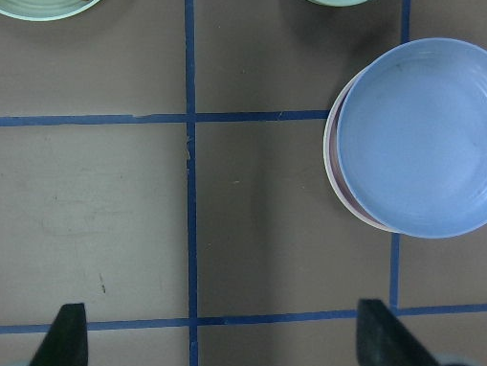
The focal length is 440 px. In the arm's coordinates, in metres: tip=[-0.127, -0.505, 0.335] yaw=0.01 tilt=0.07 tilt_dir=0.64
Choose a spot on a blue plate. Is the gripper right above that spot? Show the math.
Blue plate: at (412, 126)
Spot straight below the gripper: (180, 182)
Error right in the image: about 0.265 m
Error up in the image: about 0.055 m
Image right, in the arm's axes = (cos(yaw), sin(yaw)) = (cos(0.01), sin(0.01)) = (1.000, 0.010)
Image up, in the arm's axes = (-sin(yaw), cos(yaw)) = (-0.010, 1.000)
Move = error right * image right + error up * image up = 0.265 * (1.000, 0.010) + 0.055 * (-0.010, 1.000) = (0.264, 0.058) m
Goal = tip + move = (-0.127, -0.505) + (0.264, 0.058) = (0.137, -0.447) m
Distance to move = sqrt(0.264^2 + 0.058^2) = 0.270 m
Lined up (within 0.02 m)? 0.270 >= 0.02, so no
